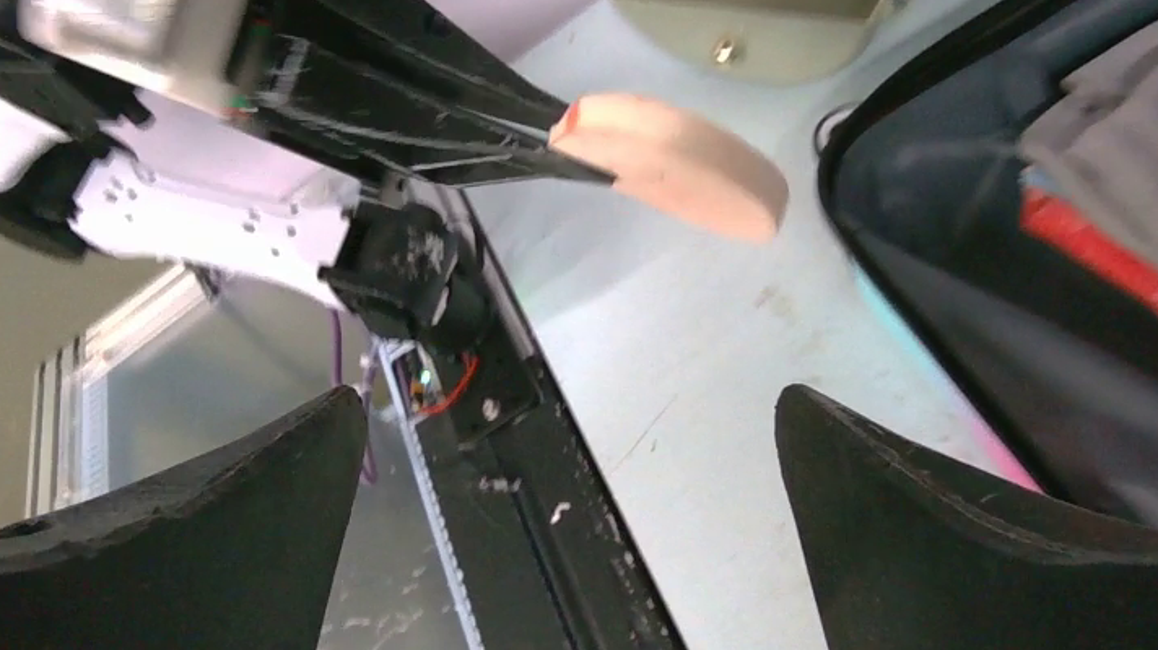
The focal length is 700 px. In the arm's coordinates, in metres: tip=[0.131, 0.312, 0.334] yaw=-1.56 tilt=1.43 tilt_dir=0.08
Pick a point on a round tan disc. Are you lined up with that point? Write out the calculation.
Round tan disc: pixel (687, 168)
Where the gripper would land if it went straight down: (808, 601)
Offset right in the picture ≈ 0.021 m, after correcting for the viewing angle (in raw pixels, the point is left of the landing spot)
Offset up in the picture ≈ 0.095 m
Picture right, in the arm's axes = (cos(yaw), sin(yaw)) = (cos(-1.56), sin(-1.56)) = (0.011, -1.000)
Picture up, in the arm's axes = (-sin(yaw), cos(yaw)) = (1.000, 0.011)
Move = offset right × picture right + offset up × picture up = 0.021 × (0.011, -1.000) + 0.095 × (1.000, 0.011) = (0.095, -0.020) m
Goal = tip + move = (0.131, 0.312) + (0.095, -0.020) = (0.226, 0.292) m
Distance to move = √(0.095² + (-0.020)²) = 0.097 m
Lined up (within 0.02 m)? 0.097 ≥ 0.02, so no
